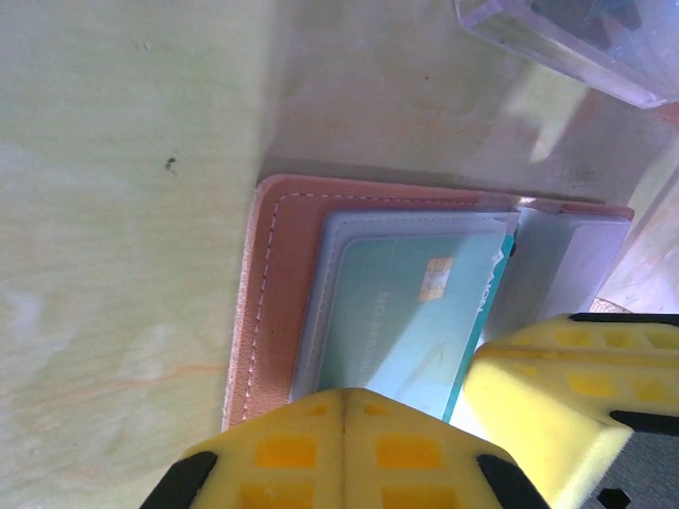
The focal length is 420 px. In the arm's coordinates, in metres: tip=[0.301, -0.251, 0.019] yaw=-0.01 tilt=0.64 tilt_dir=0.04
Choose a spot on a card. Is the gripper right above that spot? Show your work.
Card: pixel (408, 308)
Where the gripper would land: (344, 384)
Offset right in the image ≈ 0.017 m
Offset up in the image ≈ 0.014 m
Image right, in the arm's axes = (cos(yaw), sin(yaw)) = (cos(-0.01), sin(-0.01)) = (1.000, -0.010)
Image up, in the arm's axes = (-sin(yaw), cos(yaw)) = (0.010, 1.000)
Move = offset right × image right + offset up × image up = 0.017 × (1.000, -0.010) + 0.014 × (0.010, 1.000) = (0.017, 0.014) m
Target = tip + move = (0.301, -0.251) + (0.017, 0.014) = (0.318, -0.237) m
Length of the move = √(0.017² + 0.014²) = 0.022 m
Lined up (within 0.02 m)? 0.022 ≥ 0.02, so no
